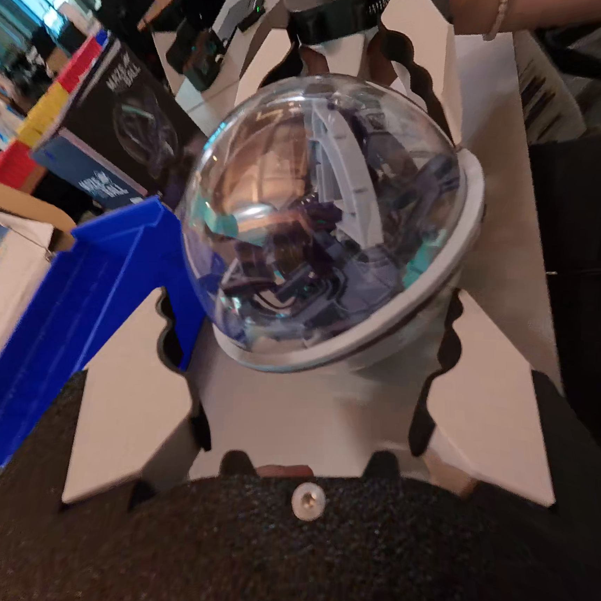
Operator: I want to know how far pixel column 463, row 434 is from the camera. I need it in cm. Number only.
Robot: 6
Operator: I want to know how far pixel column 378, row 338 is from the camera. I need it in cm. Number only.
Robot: 11
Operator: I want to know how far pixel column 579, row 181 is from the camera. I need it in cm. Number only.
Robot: 25
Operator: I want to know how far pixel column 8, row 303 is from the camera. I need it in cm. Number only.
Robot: 36
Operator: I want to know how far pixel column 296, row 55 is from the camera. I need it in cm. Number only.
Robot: 19
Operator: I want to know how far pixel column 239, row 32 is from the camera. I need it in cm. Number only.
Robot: 77
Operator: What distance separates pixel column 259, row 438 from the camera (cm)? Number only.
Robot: 23
